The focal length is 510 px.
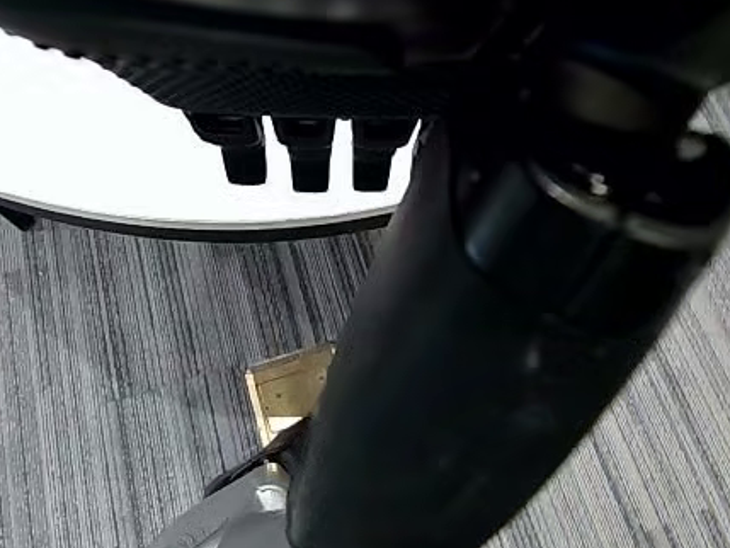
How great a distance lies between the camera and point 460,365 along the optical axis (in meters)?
0.062

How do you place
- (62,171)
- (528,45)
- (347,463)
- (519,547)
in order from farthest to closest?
(519,547) → (62,171) → (347,463) → (528,45)

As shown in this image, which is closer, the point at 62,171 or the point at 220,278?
the point at 62,171

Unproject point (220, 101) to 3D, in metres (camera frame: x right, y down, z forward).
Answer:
(-0.021, -0.026, 0.075)

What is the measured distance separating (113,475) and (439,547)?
68.4cm

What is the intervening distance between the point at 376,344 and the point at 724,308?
0.863 m

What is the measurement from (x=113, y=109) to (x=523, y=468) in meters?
0.308

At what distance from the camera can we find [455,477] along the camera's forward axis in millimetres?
72

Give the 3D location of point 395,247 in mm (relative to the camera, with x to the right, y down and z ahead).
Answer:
(4, -3, 61)

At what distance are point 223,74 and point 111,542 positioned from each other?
2.360 feet

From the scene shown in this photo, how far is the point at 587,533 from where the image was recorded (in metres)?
0.666

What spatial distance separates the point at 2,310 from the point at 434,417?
801 millimetres

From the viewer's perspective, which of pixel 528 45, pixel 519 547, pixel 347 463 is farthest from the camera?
pixel 519 547

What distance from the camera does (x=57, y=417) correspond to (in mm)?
661

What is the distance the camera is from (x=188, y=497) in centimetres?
64.7

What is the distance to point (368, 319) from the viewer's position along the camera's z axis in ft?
0.231

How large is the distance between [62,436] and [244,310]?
0.895ft

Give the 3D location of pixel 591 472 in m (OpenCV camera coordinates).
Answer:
(0.296, 0.257, 0.687)

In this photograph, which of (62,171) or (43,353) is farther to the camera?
(43,353)

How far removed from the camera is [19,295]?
700 mm

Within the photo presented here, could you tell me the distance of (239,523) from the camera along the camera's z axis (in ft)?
0.504

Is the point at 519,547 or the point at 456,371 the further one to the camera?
the point at 519,547

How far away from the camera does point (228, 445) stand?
666 millimetres
